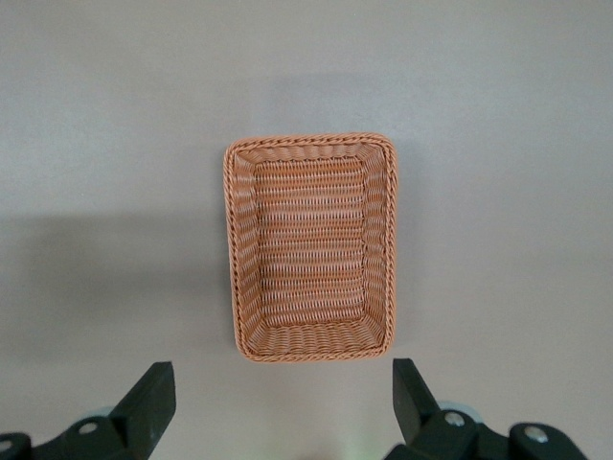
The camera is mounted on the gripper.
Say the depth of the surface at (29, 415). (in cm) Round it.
66cm
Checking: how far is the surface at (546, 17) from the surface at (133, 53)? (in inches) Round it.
24in
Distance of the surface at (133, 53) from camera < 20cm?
no
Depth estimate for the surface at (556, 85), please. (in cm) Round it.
56cm
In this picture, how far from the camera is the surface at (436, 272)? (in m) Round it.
0.61m
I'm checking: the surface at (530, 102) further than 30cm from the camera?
yes
